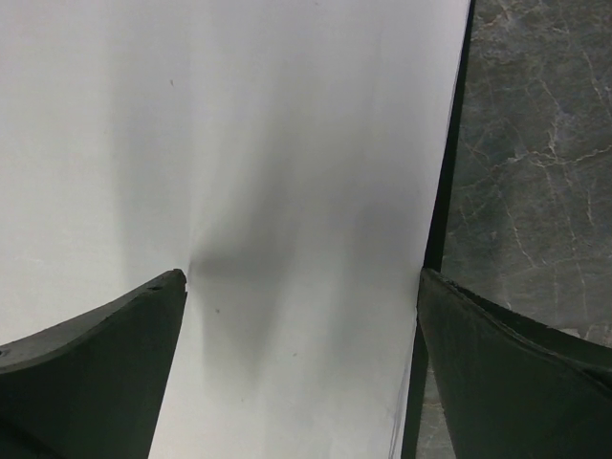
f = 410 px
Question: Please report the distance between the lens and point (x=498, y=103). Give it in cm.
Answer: 13.9 centimetres

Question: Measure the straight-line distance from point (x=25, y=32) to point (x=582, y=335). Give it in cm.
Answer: 23.4 centimetres

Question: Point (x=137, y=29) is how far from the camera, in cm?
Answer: 14.5 centimetres

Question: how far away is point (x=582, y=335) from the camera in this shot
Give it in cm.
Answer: 15.3 centimetres

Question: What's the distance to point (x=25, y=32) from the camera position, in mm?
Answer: 150 millimetres

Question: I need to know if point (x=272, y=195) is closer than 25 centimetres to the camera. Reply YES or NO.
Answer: YES

